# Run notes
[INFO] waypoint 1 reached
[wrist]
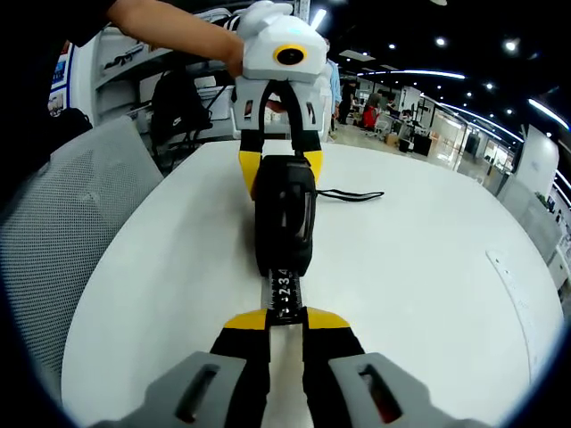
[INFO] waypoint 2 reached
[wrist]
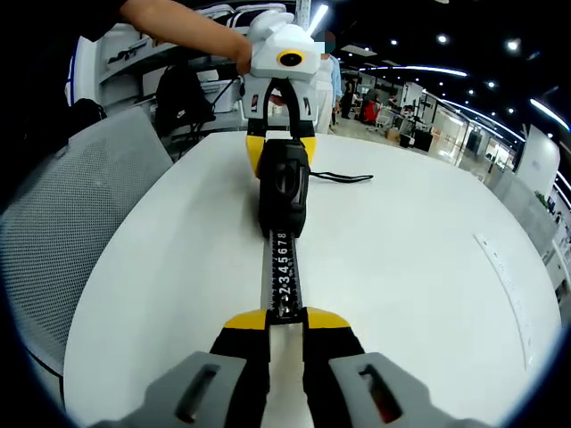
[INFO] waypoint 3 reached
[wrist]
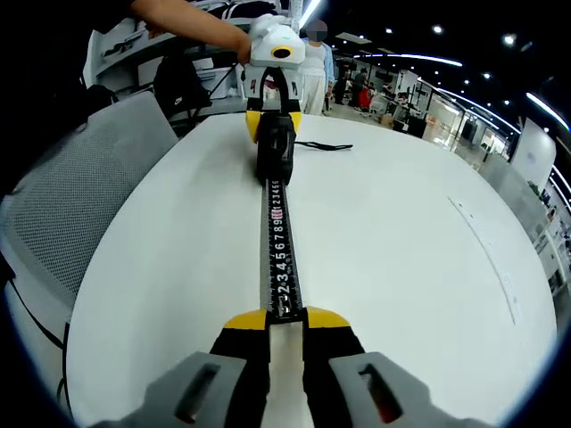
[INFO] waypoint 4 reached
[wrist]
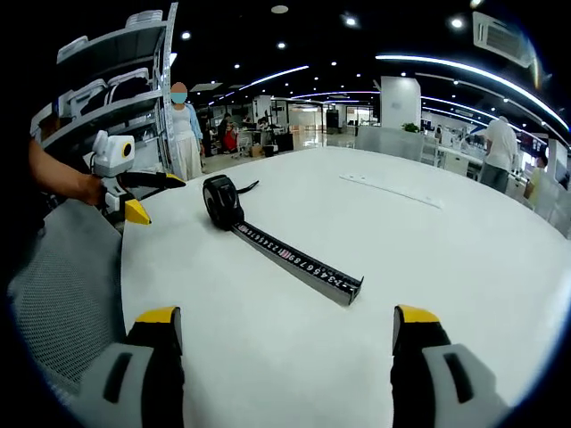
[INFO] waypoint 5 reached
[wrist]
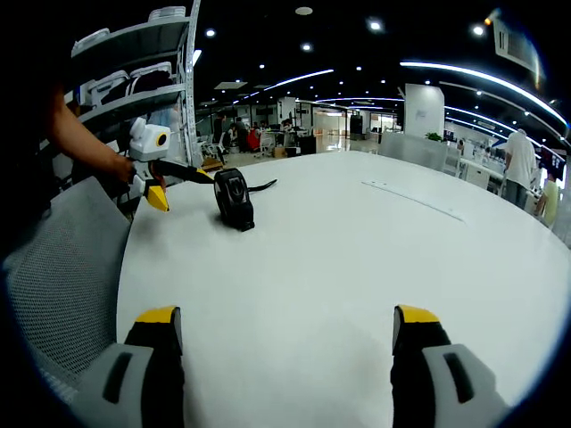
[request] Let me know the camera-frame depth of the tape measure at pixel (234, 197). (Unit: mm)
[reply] roughly 287 millimeters
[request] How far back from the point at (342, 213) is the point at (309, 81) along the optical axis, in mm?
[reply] roughly 4221 millimeters
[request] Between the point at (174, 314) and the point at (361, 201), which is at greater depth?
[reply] the point at (361, 201)
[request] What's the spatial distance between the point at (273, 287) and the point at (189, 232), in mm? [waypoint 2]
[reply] roughly 122 millimeters
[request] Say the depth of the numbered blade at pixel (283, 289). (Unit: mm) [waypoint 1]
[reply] roughly 132 millimeters
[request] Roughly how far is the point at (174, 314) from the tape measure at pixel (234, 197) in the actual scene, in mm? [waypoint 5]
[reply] roughly 223 millimeters
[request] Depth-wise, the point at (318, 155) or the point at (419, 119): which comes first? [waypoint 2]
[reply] the point at (318, 155)
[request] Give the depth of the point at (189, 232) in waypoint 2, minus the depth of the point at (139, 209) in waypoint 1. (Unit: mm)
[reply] -30 millimeters
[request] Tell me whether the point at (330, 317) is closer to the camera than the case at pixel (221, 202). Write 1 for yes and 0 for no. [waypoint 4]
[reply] 1
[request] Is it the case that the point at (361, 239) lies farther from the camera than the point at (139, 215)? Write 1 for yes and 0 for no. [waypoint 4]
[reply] 1
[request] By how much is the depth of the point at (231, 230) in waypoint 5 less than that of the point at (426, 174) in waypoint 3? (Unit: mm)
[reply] 56 millimeters
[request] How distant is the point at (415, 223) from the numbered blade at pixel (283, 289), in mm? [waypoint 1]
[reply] roughly 230 millimeters
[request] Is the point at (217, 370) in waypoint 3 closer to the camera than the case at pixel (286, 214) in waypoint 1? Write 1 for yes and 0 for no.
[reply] 1
